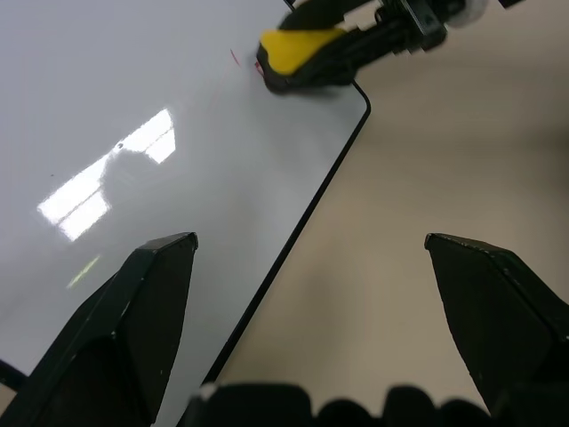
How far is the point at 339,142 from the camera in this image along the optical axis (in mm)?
262

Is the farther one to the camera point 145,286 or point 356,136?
point 356,136

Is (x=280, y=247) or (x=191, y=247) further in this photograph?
(x=280, y=247)

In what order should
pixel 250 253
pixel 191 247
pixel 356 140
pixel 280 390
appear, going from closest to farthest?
pixel 280 390 < pixel 191 247 < pixel 250 253 < pixel 356 140

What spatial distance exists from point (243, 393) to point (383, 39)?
210 millimetres

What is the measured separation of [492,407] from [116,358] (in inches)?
2.89

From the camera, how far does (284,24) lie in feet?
0.687

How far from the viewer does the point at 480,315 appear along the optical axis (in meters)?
0.076

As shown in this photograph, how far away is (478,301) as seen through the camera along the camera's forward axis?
77 millimetres

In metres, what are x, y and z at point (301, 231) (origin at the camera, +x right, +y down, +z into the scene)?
(0.011, 0.010, 0.218)

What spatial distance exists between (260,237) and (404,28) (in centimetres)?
14.7

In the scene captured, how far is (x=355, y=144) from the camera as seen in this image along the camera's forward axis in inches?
10.54

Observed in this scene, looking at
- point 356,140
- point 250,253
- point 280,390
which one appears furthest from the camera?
point 356,140

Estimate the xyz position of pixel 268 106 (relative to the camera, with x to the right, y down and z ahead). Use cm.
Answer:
(-1.0, -7.1, 22.8)

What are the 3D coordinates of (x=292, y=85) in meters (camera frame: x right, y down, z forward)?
(0.005, -0.079, 0.214)

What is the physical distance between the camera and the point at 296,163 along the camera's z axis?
232mm

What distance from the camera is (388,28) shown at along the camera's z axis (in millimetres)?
203

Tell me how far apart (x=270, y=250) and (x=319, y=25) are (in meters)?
0.138

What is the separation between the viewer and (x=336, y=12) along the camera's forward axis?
20.7 centimetres

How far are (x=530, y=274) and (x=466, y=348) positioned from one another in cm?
2.3

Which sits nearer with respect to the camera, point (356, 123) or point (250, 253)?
point (250, 253)

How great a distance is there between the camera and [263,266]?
19.9 cm
